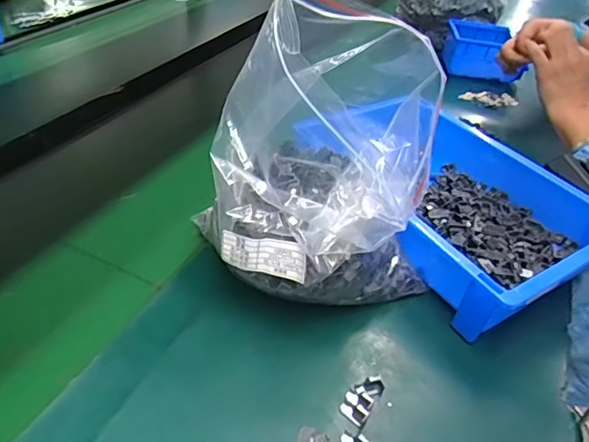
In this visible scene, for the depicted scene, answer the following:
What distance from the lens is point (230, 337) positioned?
0.425 meters

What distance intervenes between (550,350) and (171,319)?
0.339 m

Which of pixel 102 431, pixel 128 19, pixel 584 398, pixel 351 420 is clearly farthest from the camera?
pixel 128 19

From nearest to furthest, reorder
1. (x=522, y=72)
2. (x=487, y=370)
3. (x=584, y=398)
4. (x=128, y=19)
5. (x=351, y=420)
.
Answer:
(x=351, y=420), (x=487, y=370), (x=584, y=398), (x=522, y=72), (x=128, y=19)

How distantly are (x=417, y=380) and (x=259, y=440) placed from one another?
141 millimetres

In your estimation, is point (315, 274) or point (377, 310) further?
point (377, 310)

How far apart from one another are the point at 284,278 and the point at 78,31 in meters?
0.922

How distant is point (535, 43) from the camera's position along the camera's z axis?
27.08 inches

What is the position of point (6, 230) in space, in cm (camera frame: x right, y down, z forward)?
(-35.8, 1.1, 59.7)

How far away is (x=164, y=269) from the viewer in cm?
48.9

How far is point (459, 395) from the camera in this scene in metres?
0.426

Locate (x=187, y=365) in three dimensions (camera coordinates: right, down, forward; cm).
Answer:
(-8.8, 11.7, 40.6)

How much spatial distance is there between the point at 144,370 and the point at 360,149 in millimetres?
267

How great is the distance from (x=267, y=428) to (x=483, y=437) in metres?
0.165

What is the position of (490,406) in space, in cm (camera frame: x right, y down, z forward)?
(15.7, 14.9, 42.4)

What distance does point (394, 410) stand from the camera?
404 millimetres

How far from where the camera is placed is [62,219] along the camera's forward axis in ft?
2.133

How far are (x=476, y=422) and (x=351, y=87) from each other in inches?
11.56

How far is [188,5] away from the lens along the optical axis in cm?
132.5

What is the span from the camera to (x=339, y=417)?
39.3cm

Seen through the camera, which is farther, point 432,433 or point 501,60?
point 501,60

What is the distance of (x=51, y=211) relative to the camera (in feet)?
2.095

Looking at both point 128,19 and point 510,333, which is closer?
point 510,333
